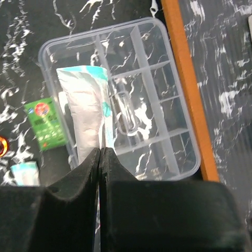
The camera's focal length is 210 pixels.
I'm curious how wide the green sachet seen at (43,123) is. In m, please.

Around 0.030 m

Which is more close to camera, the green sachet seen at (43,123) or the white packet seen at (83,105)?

The white packet

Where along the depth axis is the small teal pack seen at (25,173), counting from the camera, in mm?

Around 249 mm

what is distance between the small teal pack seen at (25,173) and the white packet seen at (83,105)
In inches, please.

Around 6.4 in

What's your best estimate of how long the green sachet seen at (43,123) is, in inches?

Around 2.2 in

